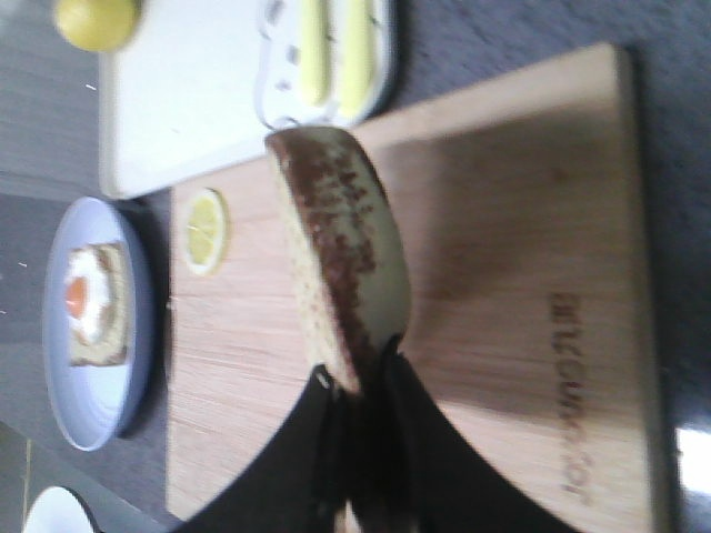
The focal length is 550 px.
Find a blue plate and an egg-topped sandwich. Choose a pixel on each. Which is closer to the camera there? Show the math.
Blue plate: pixel (94, 400), depth ≈ 53.7 cm
Egg-topped sandwich: pixel (94, 280), depth ≈ 48.2 cm
Comparison: 48.2 < 53.7
Answer: egg-topped sandwich
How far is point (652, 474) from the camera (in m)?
0.168
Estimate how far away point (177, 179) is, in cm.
44.1
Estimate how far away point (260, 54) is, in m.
0.373
